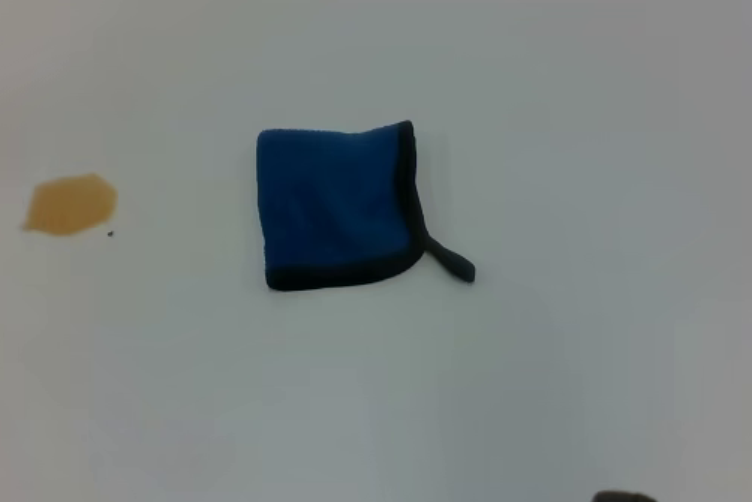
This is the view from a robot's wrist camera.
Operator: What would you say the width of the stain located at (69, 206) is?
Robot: 5.6 cm
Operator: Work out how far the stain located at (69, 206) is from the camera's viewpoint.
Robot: 60.8 cm
